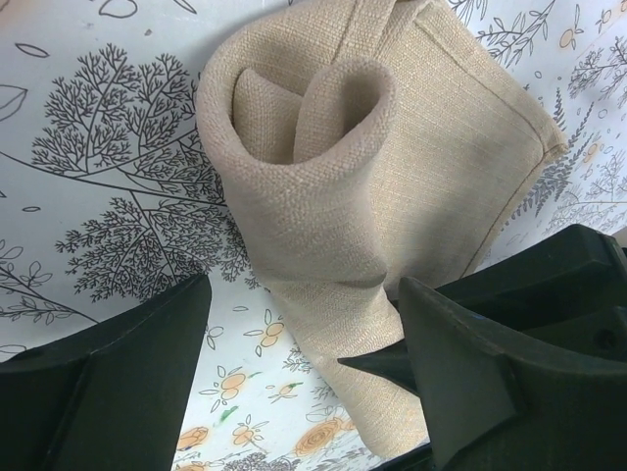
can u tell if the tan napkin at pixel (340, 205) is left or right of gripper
Right.
